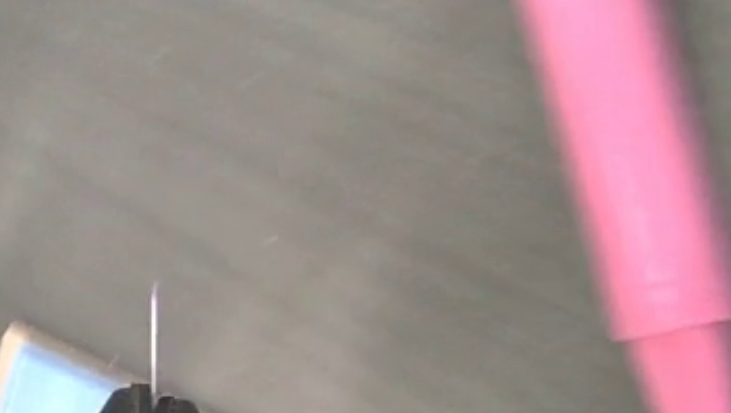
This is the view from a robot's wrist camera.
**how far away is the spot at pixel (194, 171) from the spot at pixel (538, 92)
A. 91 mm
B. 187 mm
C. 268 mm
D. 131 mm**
D. 131 mm

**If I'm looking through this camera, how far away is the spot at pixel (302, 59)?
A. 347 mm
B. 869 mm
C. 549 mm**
A. 347 mm

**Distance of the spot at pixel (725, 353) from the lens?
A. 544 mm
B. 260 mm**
B. 260 mm

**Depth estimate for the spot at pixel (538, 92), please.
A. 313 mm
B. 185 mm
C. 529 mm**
A. 313 mm

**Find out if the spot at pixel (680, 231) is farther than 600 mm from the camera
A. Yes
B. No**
B. No

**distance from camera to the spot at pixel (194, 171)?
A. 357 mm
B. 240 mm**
A. 357 mm

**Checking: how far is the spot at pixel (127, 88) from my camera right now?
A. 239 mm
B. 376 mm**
B. 376 mm

